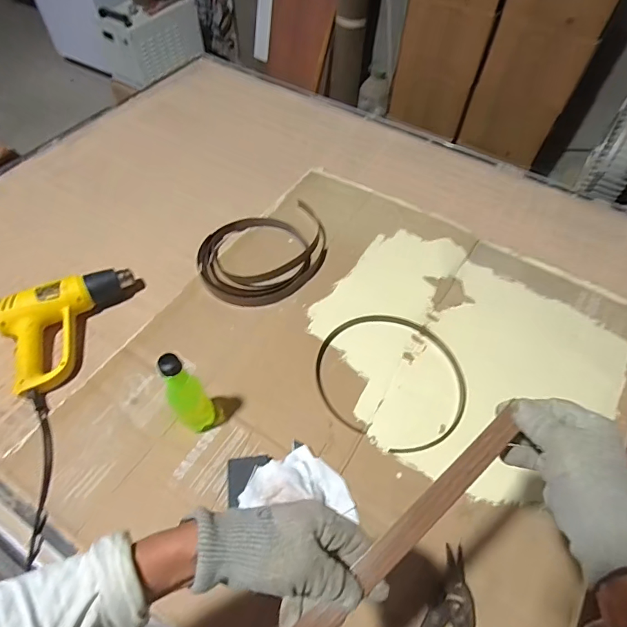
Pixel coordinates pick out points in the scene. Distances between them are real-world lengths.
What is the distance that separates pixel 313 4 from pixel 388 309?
171.7cm

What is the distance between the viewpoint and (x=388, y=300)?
2.910 feet

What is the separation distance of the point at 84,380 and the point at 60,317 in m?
0.13

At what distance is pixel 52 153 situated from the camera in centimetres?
109.0

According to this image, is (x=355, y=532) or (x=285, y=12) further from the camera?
(x=285, y=12)

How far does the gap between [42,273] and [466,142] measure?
1708 millimetres

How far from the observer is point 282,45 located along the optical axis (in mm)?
2169

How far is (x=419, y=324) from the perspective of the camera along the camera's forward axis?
85.8cm

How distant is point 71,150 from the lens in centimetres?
110.0

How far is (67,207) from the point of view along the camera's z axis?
1006 millimetres

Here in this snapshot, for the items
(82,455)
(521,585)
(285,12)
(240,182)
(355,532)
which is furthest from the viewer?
(285,12)

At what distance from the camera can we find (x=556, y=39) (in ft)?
4.88

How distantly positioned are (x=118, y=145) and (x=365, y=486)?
1.01m

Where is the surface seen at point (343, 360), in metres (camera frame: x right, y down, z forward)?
(0.056, 0.088, 0.812)

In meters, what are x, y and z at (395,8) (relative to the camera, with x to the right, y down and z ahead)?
(0.345, -1.279, 1.808)

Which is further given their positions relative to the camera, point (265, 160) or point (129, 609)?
point (265, 160)

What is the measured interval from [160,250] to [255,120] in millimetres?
484

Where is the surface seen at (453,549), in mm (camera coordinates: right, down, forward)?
(206, 347, 635)

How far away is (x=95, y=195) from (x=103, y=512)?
0.72m

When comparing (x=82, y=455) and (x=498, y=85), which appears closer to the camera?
(x=82, y=455)

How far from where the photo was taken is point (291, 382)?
2.568 ft

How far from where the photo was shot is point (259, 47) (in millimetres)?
2276

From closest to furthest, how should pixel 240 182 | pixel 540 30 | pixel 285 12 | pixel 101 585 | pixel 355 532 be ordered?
pixel 101 585 → pixel 355 532 → pixel 240 182 → pixel 540 30 → pixel 285 12
